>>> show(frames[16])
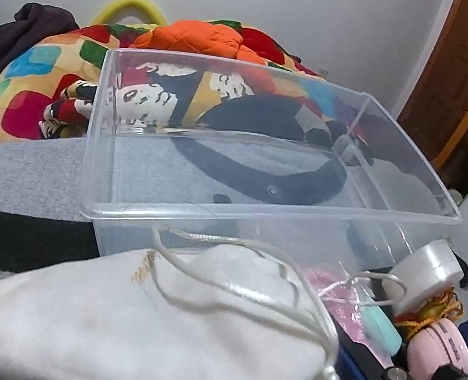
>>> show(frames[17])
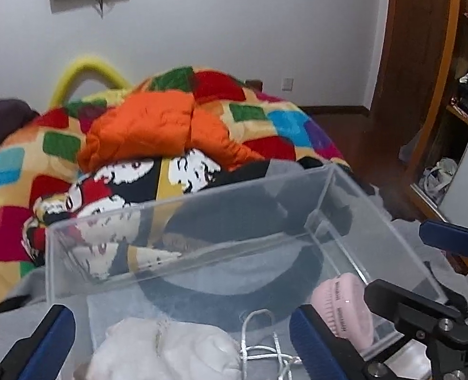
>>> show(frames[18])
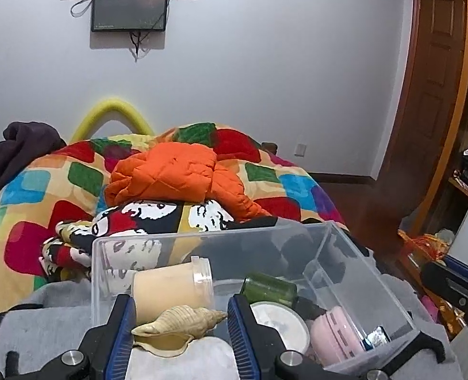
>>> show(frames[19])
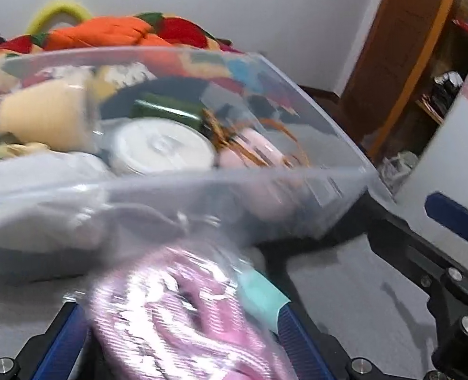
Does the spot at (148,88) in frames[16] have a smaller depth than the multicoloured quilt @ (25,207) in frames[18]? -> Yes
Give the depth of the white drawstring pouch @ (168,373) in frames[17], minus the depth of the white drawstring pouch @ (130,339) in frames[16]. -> 6.5 centimetres
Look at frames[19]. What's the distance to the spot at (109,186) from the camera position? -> ~10.1 centimetres
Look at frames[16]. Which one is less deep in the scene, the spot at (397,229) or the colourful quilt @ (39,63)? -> The spot at (397,229)
